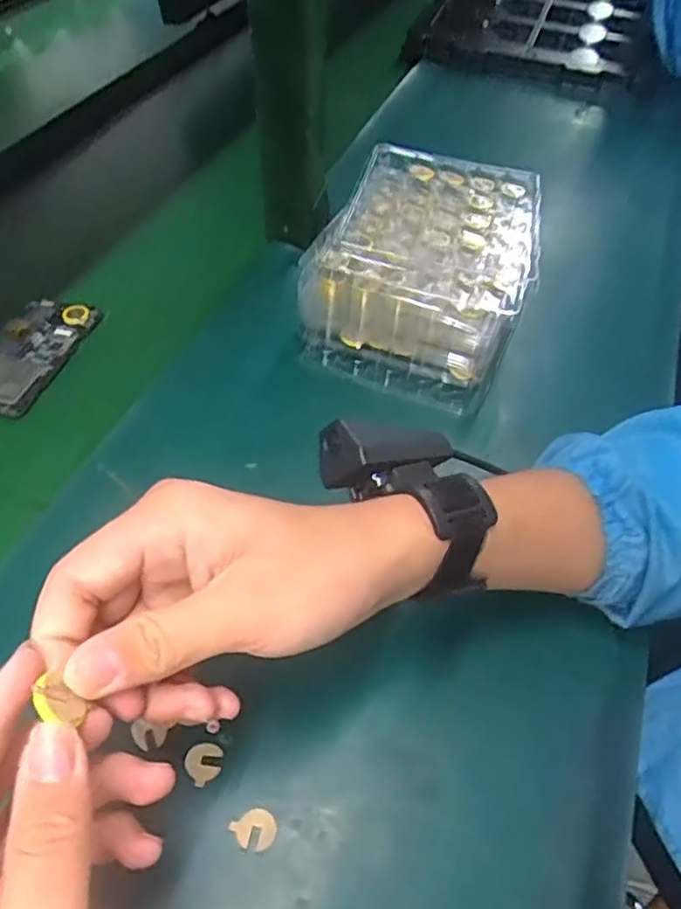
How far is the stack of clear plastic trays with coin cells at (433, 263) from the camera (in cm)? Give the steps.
Edge pixels: (457, 158), (381, 389)
Physical size ≈ 19.3 cm
Apparent size = √((457 - 381)² + (389 - 158)²) = 243 px
Focal length ≈ 660 px
Depth = focal length · physical size / apparent size = 660 · 19.3 / 243 = 52.4 cm
